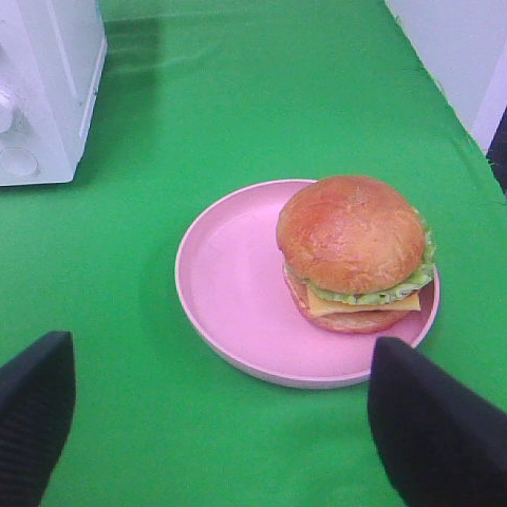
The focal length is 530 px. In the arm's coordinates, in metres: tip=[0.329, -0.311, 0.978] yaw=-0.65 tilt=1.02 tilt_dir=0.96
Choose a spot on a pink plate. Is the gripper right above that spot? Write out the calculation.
Pink plate: pixel (226, 276)
Where the gripper would land: below the image
Gap right in the image: about -0.012 m
Gap up in the image: about 0.196 m
Image right, in the arm's axes = (cos(yaw), sin(yaw)) = (cos(-0.65), sin(-0.65)) = (0.796, -0.605)
Image up, in the arm's axes = (-sin(yaw), cos(yaw)) = (0.605, 0.796)
Move = gap right * image right + gap up * image up = -0.012 * (0.796, -0.605) + 0.196 * (0.605, 0.796) = (0.109, 0.163) m
Target = tip + move = (0.329, -0.311) + (0.109, 0.163) = (0.438, -0.148) m
Length of the move = sqrt(0.109^2 + 0.163^2) = 0.196 m
Lined up (within 0.02 m)? 0.196 >= 0.02, so no
